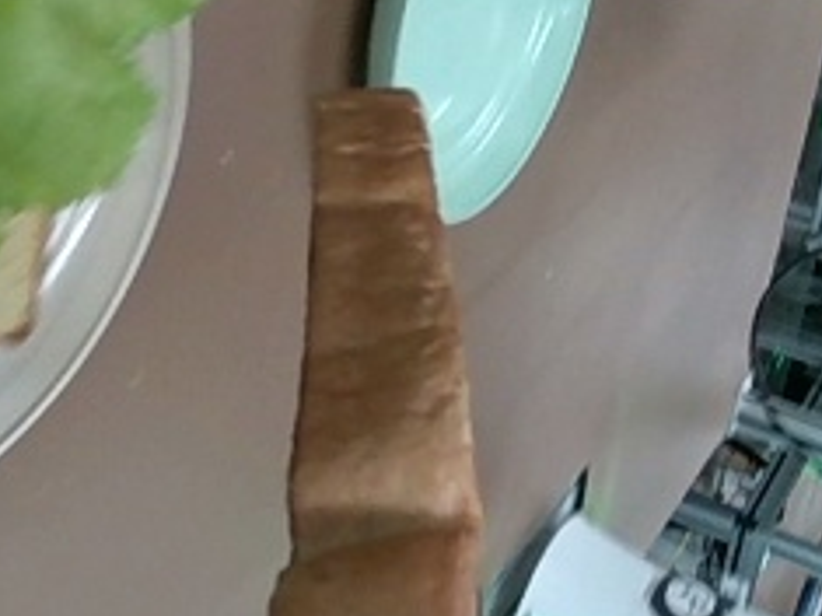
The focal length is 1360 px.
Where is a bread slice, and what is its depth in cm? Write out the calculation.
Location: (372, 614)
Opposite edges: (290, 524), (479, 529)
Span in the image = √((479 − 290)² + (529 − 524)²) = 189 px
Actual span ≈ 1.8 cm
Depth = focal length × actual span / span in the image = 1360 × 1.8 / 189 = 13.0 cm
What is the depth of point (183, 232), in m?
0.490
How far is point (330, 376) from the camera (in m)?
0.147
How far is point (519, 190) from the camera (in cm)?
79.5
